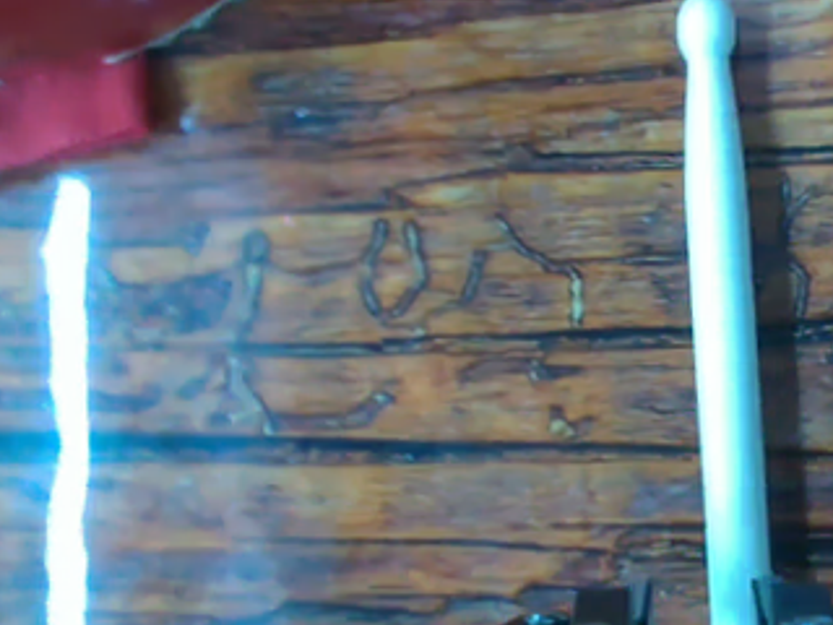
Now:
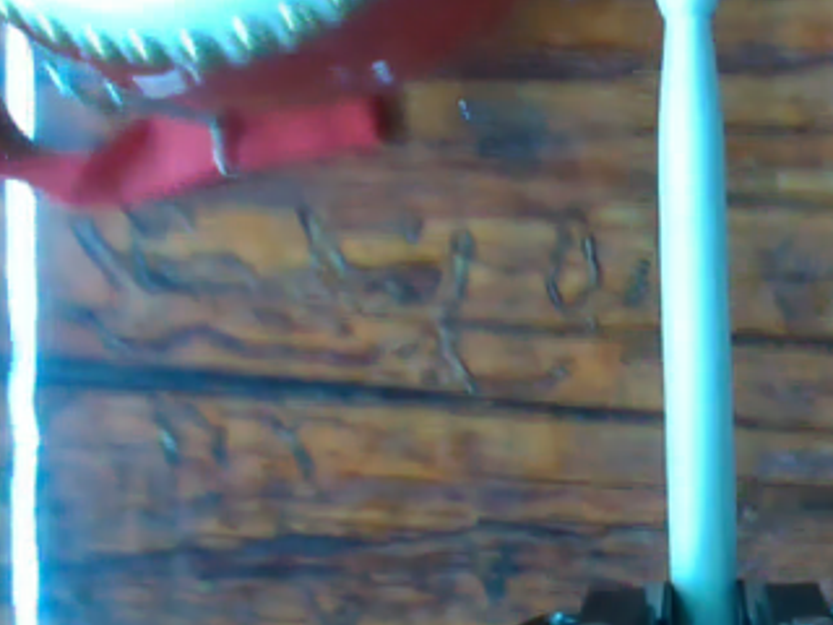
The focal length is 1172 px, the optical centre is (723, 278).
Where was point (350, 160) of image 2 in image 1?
[119, 157]
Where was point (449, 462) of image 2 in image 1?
[244, 526]
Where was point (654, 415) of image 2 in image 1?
[506, 447]
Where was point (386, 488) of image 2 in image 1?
[170, 570]
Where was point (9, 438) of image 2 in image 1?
out of view
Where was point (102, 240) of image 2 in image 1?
out of view
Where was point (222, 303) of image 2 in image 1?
out of view
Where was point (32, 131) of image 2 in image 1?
out of view
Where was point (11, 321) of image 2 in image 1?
out of view
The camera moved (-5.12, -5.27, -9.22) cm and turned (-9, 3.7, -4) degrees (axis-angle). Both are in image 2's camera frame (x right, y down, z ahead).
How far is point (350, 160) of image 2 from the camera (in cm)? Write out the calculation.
Match in image 1: (119, 157)
Lens distortion: small
With the camera's turn undone = (119, 157) rotated by (9, -3.7, 4) degrees = (15, -90)
Disparity in x = 15 - 350 = -335 px
Pixels from centre = 15 - 723 = -708 px
Depth = (focal length · move right - pixels from centre · move ahead) / disparity = (1172 · (-5.12) - (-708) · (-9.22)) / (-335) = (-6000.64 - 6527.76) / (-335) = -12528.4 / (-335) = 37.4 cm
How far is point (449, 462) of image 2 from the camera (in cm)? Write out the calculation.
Match in image 1: (244, 526)
Lens distortion: small
With the camera's turn undone = (244, 526) rotated by (9, -3.7, 4) degrees = (153, 306)
Disparity in x = 153 - 449 = -296 px
Pixels from centre = 153 - 723 = -570 px
Depth = (focal length · move right - pixels from centre · move ahead) / disparity = (1172 · (-5.12) - (-570) · (-9.22)) / (-296) = (-6000.64 - 5255.4) / (-296) = -11256.04 / (-296) = 38.0 cm
